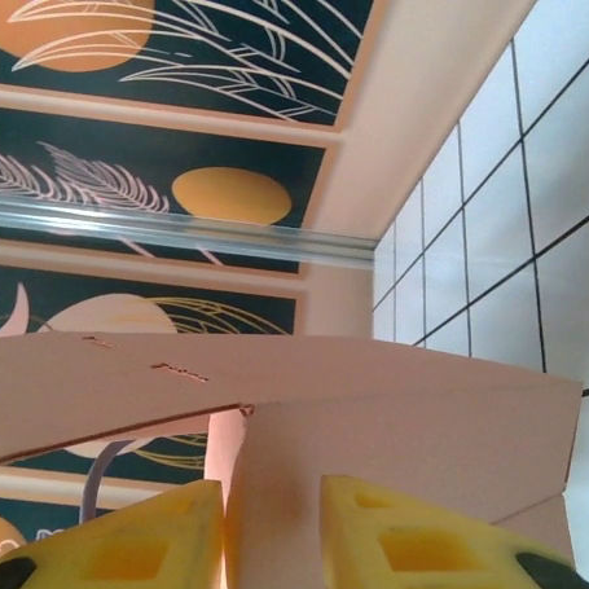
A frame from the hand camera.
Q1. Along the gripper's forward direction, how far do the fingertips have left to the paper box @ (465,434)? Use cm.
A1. Something like 4.3 centimetres.

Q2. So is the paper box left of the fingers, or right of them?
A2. Right, that's it.

